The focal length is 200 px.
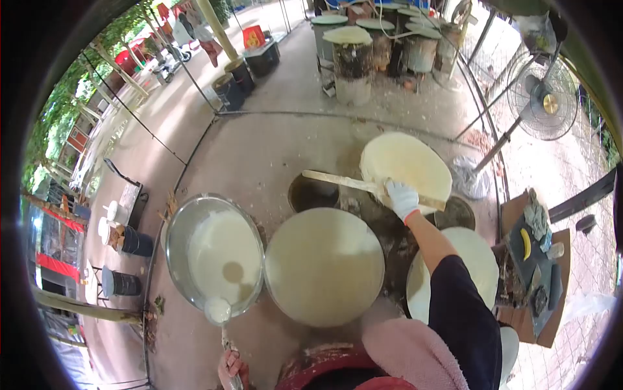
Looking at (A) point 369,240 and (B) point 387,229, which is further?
(B) point 387,229

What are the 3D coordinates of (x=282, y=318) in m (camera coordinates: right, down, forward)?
(-0.291, 0.748, 1.176)

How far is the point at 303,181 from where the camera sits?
1.352 m

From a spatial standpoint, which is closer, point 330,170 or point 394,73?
point 330,170

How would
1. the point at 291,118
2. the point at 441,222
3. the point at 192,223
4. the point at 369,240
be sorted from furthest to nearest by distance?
the point at 291,118 → the point at 441,222 → the point at 192,223 → the point at 369,240

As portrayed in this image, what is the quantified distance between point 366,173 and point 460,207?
0.772m

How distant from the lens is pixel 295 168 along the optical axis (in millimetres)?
1662

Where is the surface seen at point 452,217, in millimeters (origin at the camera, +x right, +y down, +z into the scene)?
(882, 67, 1183)

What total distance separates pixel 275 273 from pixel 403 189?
47.6cm

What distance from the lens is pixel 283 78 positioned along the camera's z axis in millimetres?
2161

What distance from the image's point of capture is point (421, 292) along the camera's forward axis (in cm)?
54.4

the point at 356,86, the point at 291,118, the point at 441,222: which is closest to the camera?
the point at 441,222

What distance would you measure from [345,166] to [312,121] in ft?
2.021

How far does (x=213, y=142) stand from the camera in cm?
184.3

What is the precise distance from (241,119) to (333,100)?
104.2 centimetres

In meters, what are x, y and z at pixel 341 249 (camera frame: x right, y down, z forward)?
(0.049, 0.127, 0.602)

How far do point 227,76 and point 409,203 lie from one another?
89.50 inches

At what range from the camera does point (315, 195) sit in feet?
4.646

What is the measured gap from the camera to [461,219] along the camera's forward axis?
110.3 cm

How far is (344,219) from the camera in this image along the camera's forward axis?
64.0 cm

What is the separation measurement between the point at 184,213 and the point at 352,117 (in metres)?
1.660

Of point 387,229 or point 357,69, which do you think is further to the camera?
point 357,69

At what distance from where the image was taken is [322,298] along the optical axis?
580mm
